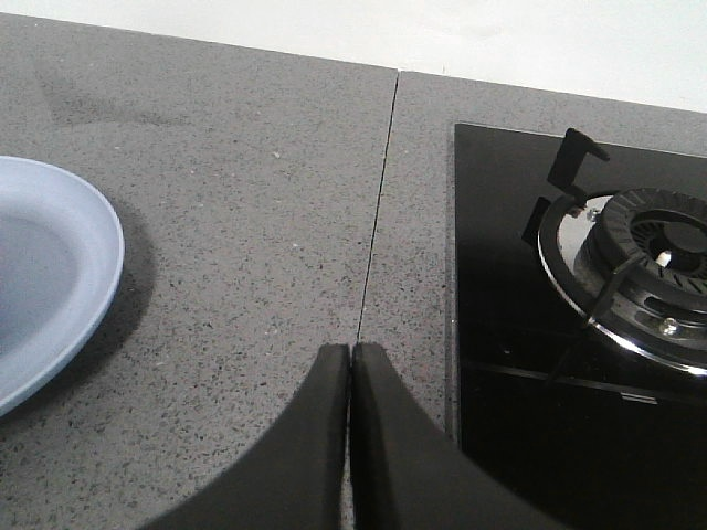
The depth of the plate near x=66, y=277 is 329 millimetres.
The depth of the spot at x=46, y=485 is 247 millimetres.
The depth of the spot at x=214, y=209 is 396 millimetres.
